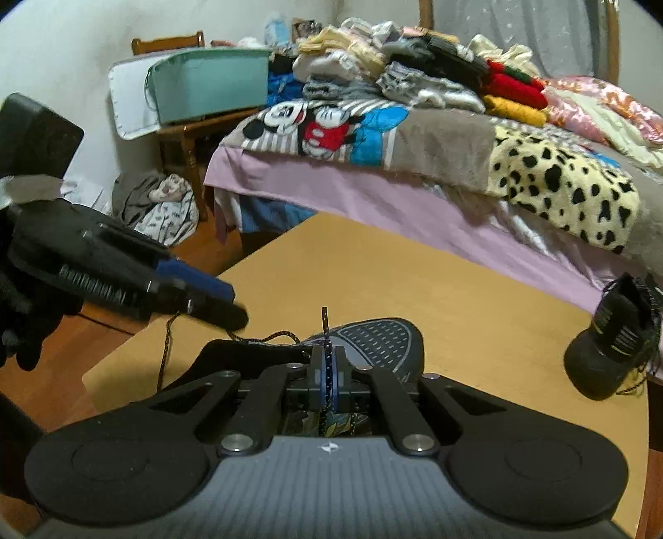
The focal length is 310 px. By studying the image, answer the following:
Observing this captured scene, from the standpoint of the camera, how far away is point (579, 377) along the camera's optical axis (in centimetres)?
25.6

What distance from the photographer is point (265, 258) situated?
0.462 metres

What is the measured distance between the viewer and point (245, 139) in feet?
2.110

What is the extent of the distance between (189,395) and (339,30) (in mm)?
744

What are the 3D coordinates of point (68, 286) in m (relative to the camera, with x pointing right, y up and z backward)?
(-0.112, -0.003, -0.099)

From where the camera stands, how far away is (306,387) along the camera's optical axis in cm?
9.7

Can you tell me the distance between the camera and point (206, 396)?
7.5 cm

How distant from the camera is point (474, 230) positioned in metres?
0.487

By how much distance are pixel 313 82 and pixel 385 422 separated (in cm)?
71.6

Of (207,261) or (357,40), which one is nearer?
(357,40)

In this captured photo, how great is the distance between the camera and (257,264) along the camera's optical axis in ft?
1.474

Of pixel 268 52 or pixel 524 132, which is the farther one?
pixel 268 52

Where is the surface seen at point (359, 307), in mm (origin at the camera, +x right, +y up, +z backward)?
(40, -33, -377)

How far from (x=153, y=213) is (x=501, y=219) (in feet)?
3.700

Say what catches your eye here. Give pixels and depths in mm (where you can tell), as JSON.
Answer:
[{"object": "wooden chair", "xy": [182, 137], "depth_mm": 1024}, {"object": "loose lace", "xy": [166, 345]}, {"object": "bed", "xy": [373, 183], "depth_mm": 559}]

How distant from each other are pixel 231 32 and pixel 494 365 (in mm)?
2002

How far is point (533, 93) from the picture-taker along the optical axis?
54.8 centimetres

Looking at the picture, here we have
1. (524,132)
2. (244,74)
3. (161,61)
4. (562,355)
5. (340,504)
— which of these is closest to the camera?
(340,504)
